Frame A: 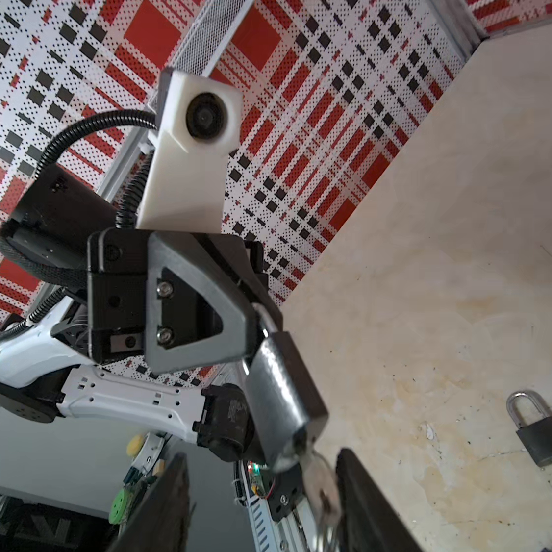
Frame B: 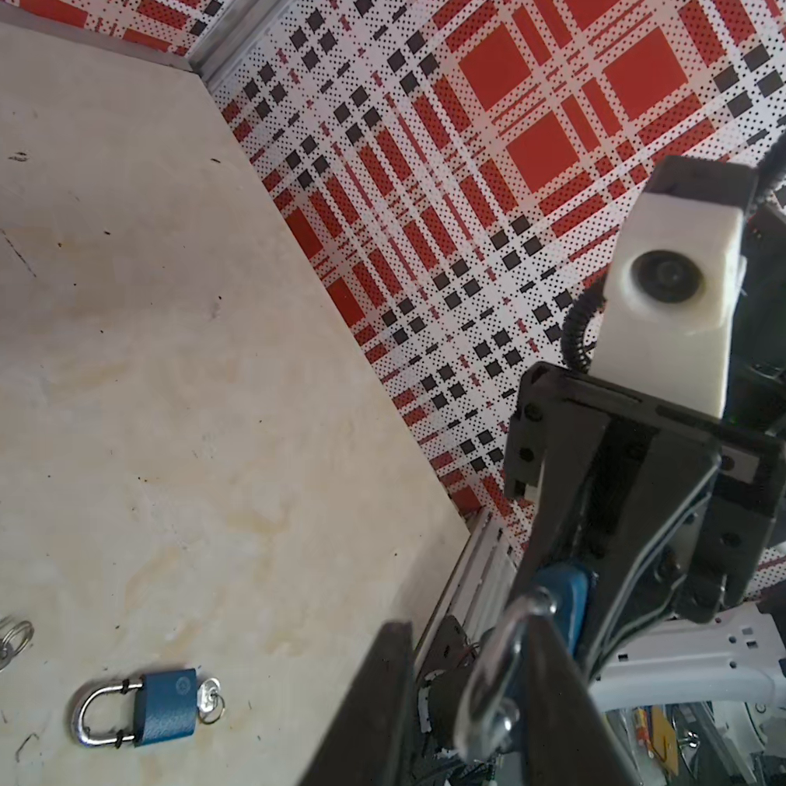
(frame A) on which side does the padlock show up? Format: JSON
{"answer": "right"}
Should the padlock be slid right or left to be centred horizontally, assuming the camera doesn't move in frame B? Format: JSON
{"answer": "right"}
